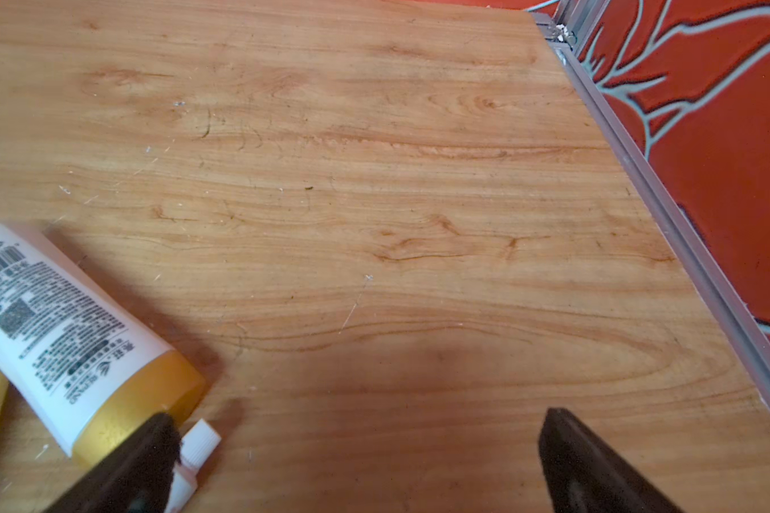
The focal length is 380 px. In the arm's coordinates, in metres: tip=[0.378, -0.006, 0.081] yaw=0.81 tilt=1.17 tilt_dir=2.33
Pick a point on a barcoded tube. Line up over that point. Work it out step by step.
Barcoded tube: pixel (62, 328)
Spot straight below the gripper: (342, 477)
Gap right in the picture ≈ -0.110 m
Gap up in the picture ≈ 0.039 m
Picture right, in the arm's axes = (cos(yaw), sin(yaw)) = (cos(0.81), sin(0.81)) = (0.689, 0.724)
Picture up, in the arm's axes = (-sin(yaw), cos(yaw)) = (-0.724, 0.689)
Move = gap right × picture right + gap up × picture up = -0.110 × (0.689, 0.724) + 0.039 × (-0.724, 0.689) = (-0.104, -0.053) m
Target = tip + move = (0.378, -0.006) + (-0.104, -0.053) = (0.274, -0.059) m
Distance to move = √((-0.104)² + (-0.053)²) = 0.117 m
Lined up to begin with (within 0.02 m)? 0.117 ≥ 0.02, so no
